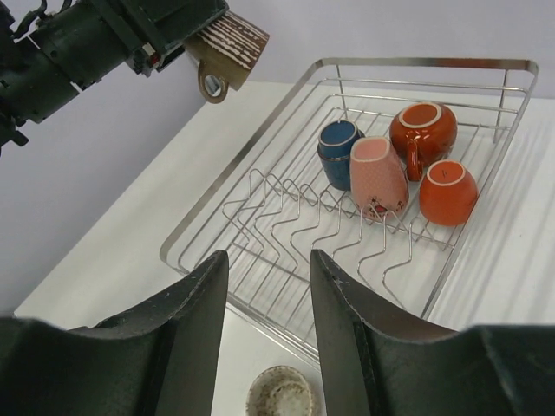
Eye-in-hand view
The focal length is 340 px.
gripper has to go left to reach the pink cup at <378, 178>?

no

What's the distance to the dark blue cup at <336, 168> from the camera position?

44 cm

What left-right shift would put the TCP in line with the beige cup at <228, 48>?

4 cm to the left

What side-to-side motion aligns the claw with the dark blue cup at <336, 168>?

8 cm to the right

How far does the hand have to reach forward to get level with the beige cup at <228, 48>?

25 cm

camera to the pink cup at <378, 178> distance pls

38 cm

